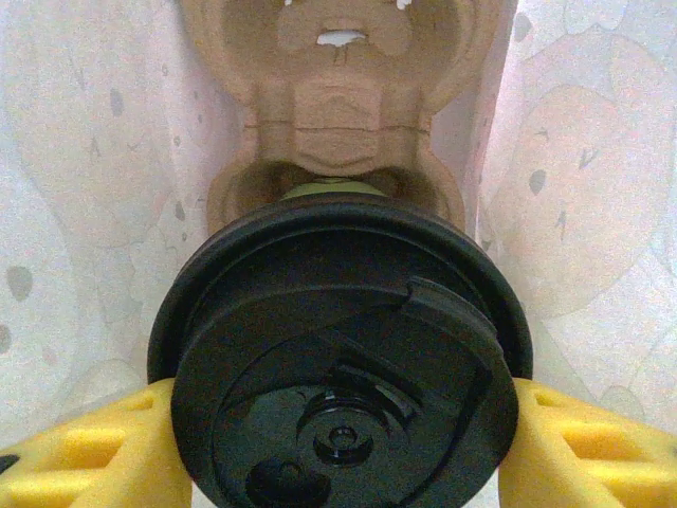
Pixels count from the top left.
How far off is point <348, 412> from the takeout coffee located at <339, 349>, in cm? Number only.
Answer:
1.1
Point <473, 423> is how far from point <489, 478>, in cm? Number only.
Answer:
1.0
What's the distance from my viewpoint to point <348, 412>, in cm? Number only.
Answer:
7.4
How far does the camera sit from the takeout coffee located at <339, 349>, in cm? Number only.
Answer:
7.4
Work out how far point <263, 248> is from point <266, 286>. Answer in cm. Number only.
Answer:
1.5
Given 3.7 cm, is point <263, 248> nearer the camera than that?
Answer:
Nope.
